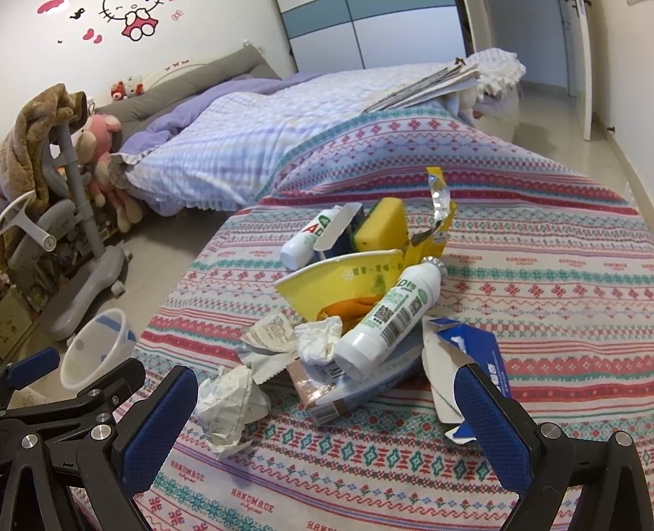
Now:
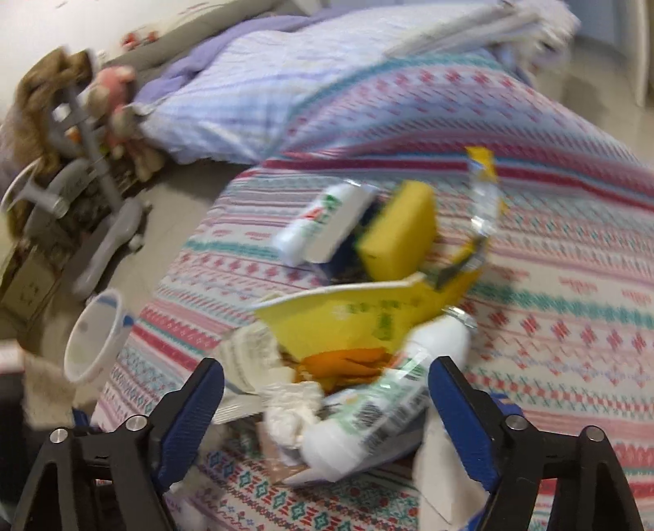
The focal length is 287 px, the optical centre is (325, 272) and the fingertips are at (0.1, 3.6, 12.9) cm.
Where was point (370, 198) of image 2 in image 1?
[357, 211]
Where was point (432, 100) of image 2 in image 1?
[398, 142]
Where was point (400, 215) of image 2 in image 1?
[382, 216]
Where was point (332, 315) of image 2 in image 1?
[342, 277]
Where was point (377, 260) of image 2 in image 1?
[368, 246]
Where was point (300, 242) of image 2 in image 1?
[302, 247]
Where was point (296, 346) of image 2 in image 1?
[314, 305]
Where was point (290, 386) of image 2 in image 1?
[315, 324]
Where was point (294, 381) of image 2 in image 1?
[318, 320]
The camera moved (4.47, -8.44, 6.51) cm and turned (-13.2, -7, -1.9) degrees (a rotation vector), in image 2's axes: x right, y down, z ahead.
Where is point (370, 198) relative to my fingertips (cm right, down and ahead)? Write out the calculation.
Same point in image 1: (357, 211)
Lens distortion: small
With the camera's turn undone = (357, 211) rotated by (13.2, 7, 1.9) degrees = (401, 136)
Parallax in y = 136 − 198 = -62 px
Pixels from centre = 136 − 272 = -136 px
Depth = (focal length × move down − pixels from centre × move ahead) ÷ parallax = (287 × (-8.44) − (-136) × 6.51) ÷ (-62) = (-2422.28 − (-885.36)) ÷ (-62) = -1536.92 ÷ (-62) = 24.8 cm
Right of the camera ≈ 4.0 cm
Down from the camera ≈ -6.6 cm
From the fingertips = (right, down, depth) − fingertips = (4.0, -6.6, 24.8) − (0.1, 3.6, 12.9) = (3.9, -10.2, 11.9) cm
Between the fingers? no
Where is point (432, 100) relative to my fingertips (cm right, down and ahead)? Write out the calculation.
Same point in image 1: (398, 142)
Lens distortion: too large to triangulate
Depth ≈ 24.2 cm
Right of the camera ≈ 11.1 cm
Down from the camera ≈ -17.8 cm
From the fingertips = (right, down, depth) − fingertips = (11.1, -17.8, 24.2) − (0.1, 3.6, 12.9) = (11.0, -21.4, 11.3) cm
Between the fingers? no
